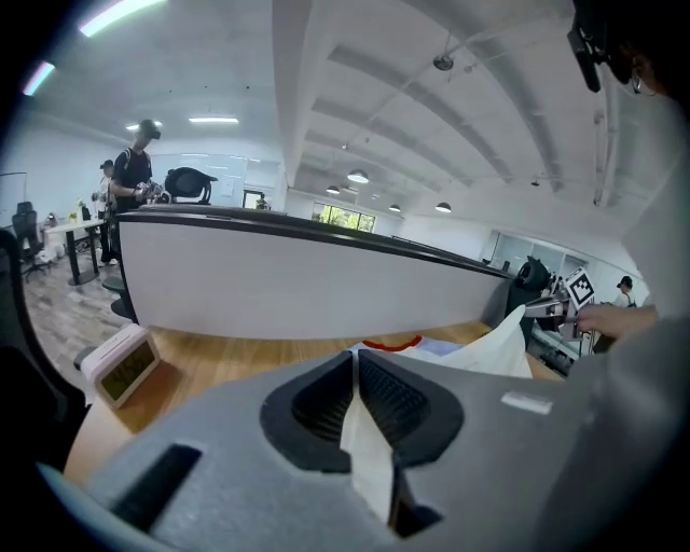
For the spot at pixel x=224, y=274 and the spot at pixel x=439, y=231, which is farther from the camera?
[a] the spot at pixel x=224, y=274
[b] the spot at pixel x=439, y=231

[b]

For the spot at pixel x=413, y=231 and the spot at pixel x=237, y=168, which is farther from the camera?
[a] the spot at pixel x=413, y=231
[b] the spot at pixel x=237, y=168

[a]

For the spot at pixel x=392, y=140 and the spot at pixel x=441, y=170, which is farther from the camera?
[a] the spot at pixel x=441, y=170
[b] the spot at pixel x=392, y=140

[a]

